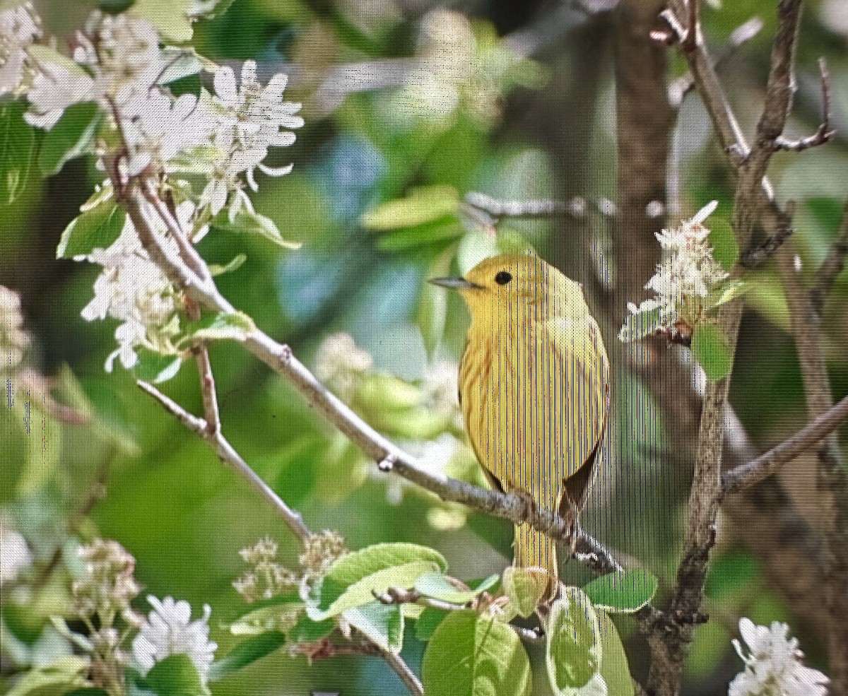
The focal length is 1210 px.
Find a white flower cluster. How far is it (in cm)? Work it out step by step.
Location: (157, 152)
Edges: (137, 18), (175, 353)
Span in the image = √((175 - 137)² + (353 - 18)²) = 337 px
Real span ≈ 11.2 cm
Depth = focal length · real span / span in the image = 1210 · 11.2 / 337 = 40.2 cm
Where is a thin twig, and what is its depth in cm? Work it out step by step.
Location: (232, 461)
Edges: (140, 380), (311, 535)
Span in the image = √((311 - 140)² + (535 - 380)²) = 231 px
Real span ≈ 7.7 cm
Depth = focal length · real span / span in the image = 1210 · 7.7 / 231 = 40.3 cm
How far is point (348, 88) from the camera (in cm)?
40.6
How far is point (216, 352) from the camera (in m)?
0.40
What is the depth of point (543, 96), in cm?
40.0
